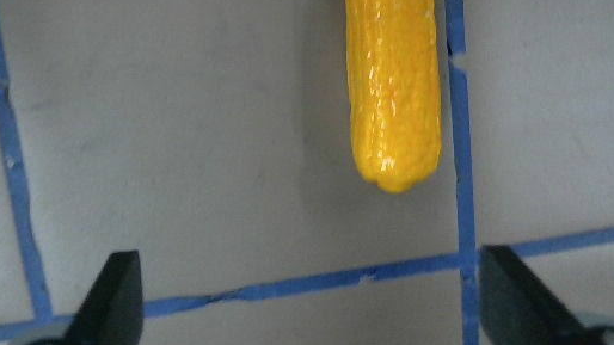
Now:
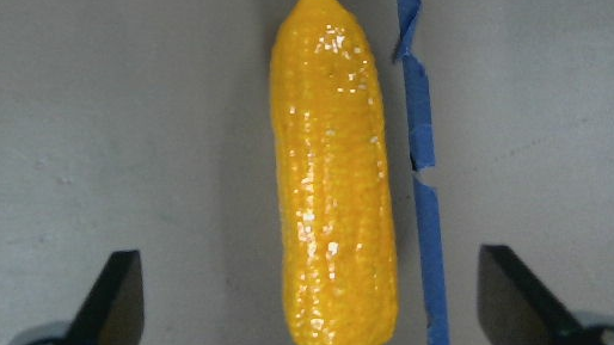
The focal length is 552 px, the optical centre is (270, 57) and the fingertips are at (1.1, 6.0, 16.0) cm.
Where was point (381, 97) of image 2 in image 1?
out of view
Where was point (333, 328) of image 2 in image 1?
[395, 156]
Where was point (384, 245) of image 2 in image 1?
[432, 95]
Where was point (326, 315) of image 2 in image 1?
[389, 147]
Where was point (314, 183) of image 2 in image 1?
[383, 46]
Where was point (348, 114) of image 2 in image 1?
out of view
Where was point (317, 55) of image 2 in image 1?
out of view
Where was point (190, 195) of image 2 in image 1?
[279, 71]
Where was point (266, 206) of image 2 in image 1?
[335, 81]
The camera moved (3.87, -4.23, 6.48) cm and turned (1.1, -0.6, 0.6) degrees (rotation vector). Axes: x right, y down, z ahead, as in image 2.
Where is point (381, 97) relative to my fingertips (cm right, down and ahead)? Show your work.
Same point in image 1: out of view, so can't triangulate
Depth by eye: about 19.9 cm
Right of the camera = (x - centre x) * depth / focal length = (381 - 270) * 19.9 / 552 = 4.0 cm
Down from the camera = (y - centre y) * depth / focal length = (97 - 57) * 19.9 / 552 = 1.4 cm
Offset = (right, down, depth) - fingertips = (4.0, 1.4, 19.9) - (1.1, 6.0, 16.0) = (2.9, -4.6, 3.9) cm
Is that point where the fingertips would close? no
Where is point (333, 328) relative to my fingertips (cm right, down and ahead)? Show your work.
Same point in image 1: (395, 156)
Lens distortion: small
Without the rotation = (395, 156) rotated by (-1.1, 0.6, -0.6) degrees = (403, 166)
Parallax in y = 166 - 328 = -162 px
Pixels from centre = 166 - 57 = 109 px
Depth = (focal length * move down - pixels from centre * move ahead) / parallax = (552 * (-4.23) - 109 * 6.48) / (-162) = (-2334.96 - 706.32) / (-162) = -3041.28 / (-162) = 18.8 cm
Right of the camera = (x - centre x) * depth / focal length = (333 - 270) * 18.8 / 552 = 2.1 cm
Down from the camera = (y - centre y) * depth / focal length = (328 - 57) * 18.8 / 552 = 9.2 cm
Offset = (right, down, depth) - fingertips = (2.1, 9.2, 18.8) - (1.1, 6.0, 16.0) = (1.0, 3.2, 2.8) cm
Is that point where the fingertips would close? no
